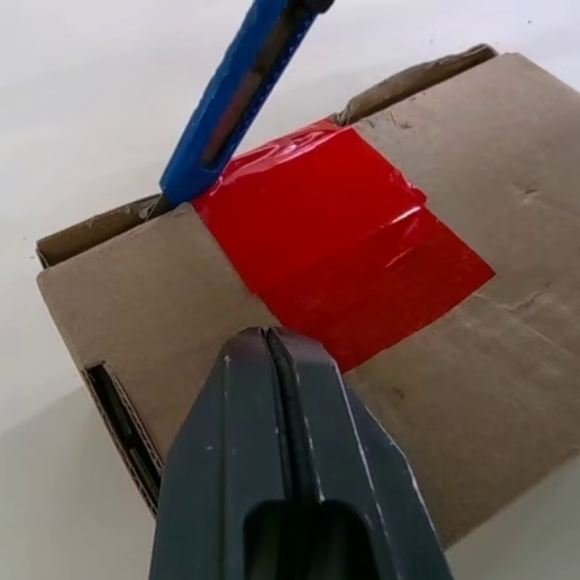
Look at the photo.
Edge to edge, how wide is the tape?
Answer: 2.2 inches.
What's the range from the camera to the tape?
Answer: 4.6 inches.
